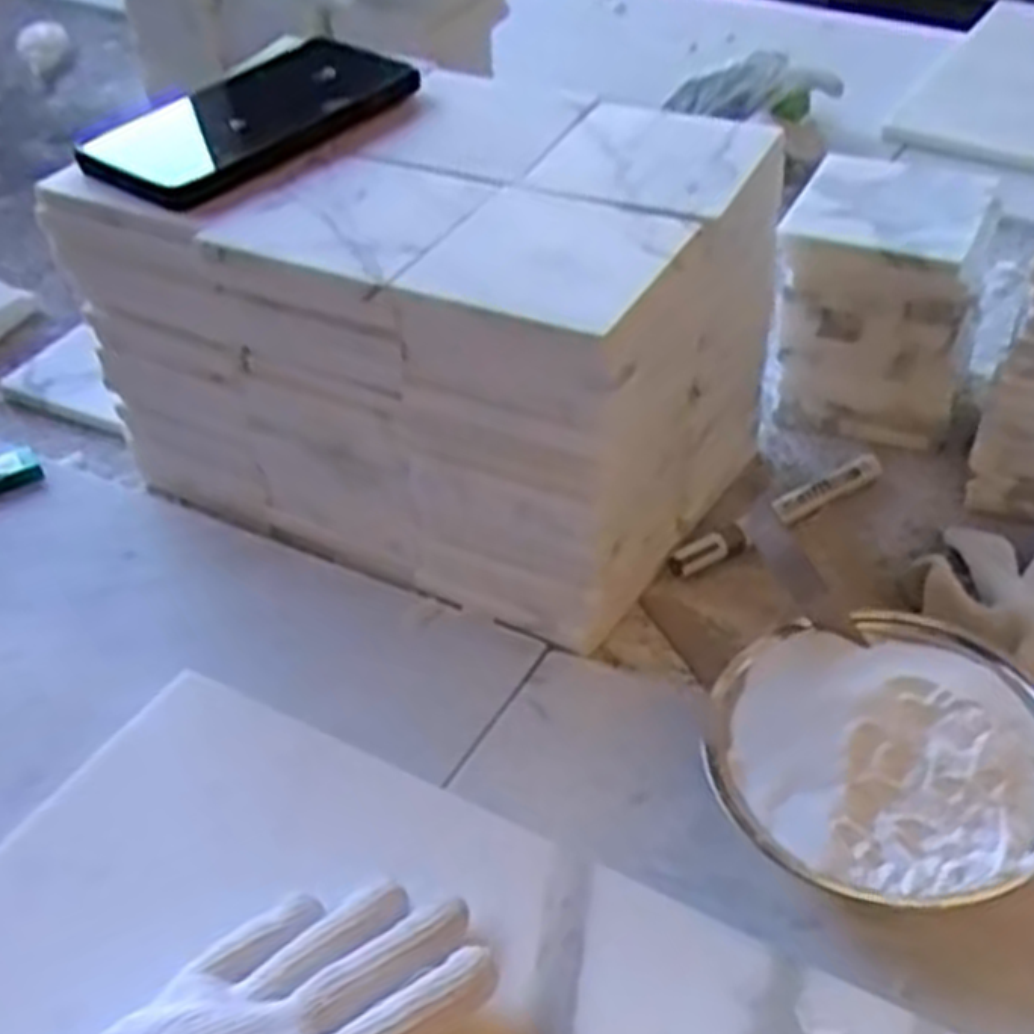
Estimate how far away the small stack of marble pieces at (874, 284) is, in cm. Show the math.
Edge pixels: (889, 160), (889, 447)
Actual span ≈ 16.8 cm
Apparent span = 447 − 160 = 287 px
Focal length ≈ 1200 px
Depth = focal length × actual span ÷ apparent span = 1200 × 16.8 ÷ 287 = 70.2 cm
